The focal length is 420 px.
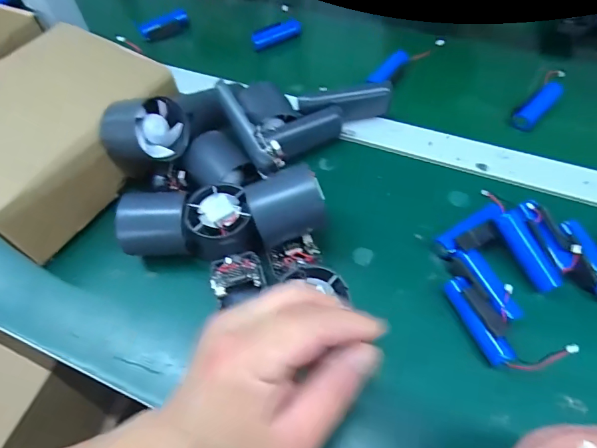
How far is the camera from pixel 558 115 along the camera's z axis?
57.3 cm

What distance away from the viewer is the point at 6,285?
0.37m

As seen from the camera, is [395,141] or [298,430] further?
[395,141]

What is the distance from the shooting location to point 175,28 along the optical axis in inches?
21.87

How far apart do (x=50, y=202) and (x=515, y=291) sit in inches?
15.36

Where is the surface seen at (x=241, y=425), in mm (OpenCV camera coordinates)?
(-24, 83, 172)

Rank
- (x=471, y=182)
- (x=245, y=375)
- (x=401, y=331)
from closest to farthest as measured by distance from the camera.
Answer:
(x=245, y=375) → (x=401, y=331) → (x=471, y=182)

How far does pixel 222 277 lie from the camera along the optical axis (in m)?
0.32

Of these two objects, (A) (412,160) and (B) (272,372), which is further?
(A) (412,160)

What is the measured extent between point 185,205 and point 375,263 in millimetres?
165

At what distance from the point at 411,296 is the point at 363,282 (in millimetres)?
41

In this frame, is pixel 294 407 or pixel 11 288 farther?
pixel 11 288

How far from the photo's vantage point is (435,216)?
0.38 metres

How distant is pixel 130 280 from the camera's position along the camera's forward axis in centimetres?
35.9

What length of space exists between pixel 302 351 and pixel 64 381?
374 mm

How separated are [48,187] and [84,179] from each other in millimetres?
29

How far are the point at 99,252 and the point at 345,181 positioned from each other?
237 mm

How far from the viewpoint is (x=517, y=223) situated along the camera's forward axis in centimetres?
33.3

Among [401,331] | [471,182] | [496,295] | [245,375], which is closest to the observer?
[245,375]

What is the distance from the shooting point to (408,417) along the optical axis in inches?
13.27

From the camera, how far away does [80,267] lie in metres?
0.37

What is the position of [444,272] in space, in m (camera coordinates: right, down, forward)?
(0.121, 0.040, 0.344)

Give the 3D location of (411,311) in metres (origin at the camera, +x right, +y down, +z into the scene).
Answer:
(0.095, 0.073, 0.349)
